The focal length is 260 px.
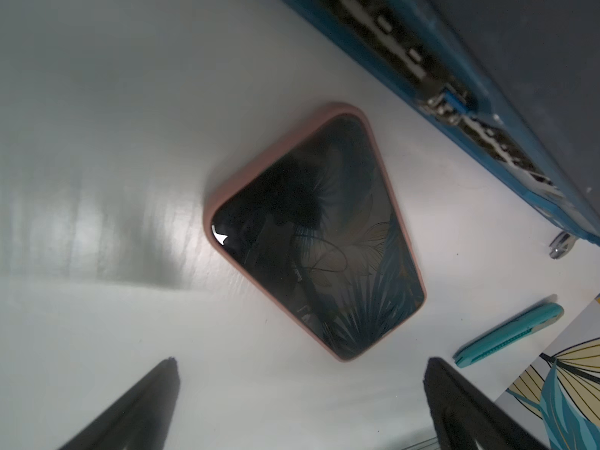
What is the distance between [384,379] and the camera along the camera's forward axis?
0.781ft

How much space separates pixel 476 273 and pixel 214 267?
204 mm

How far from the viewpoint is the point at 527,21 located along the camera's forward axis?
0.205ft

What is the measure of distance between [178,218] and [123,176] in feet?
0.072

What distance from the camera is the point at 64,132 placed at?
7.4 centimetres

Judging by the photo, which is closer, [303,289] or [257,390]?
[303,289]

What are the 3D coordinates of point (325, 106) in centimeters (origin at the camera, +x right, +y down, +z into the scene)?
(1.0, -4.3, 9.8)

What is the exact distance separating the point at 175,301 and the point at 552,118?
0.157 m

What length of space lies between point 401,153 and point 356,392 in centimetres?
20.2

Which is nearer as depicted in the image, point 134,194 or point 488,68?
point 488,68

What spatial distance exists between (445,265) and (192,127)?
0.594 feet

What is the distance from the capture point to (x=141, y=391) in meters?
0.076

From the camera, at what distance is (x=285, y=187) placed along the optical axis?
0.319 feet

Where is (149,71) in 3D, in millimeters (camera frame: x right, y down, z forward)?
(-44, -42, 75)

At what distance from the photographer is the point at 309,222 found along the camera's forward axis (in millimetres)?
109

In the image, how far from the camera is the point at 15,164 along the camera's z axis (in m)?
0.074

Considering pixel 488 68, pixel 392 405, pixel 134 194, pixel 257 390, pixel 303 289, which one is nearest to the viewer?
pixel 488 68

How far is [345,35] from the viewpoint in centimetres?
8.3

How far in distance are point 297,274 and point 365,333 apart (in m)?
0.079

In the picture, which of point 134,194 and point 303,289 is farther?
point 303,289

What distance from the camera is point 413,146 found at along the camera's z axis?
4.82 inches

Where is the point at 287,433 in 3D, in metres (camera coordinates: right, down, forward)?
(-0.011, 0.164, 0.216)

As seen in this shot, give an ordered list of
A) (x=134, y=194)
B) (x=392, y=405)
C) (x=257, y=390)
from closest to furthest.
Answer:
1. (x=134, y=194)
2. (x=257, y=390)
3. (x=392, y=405)
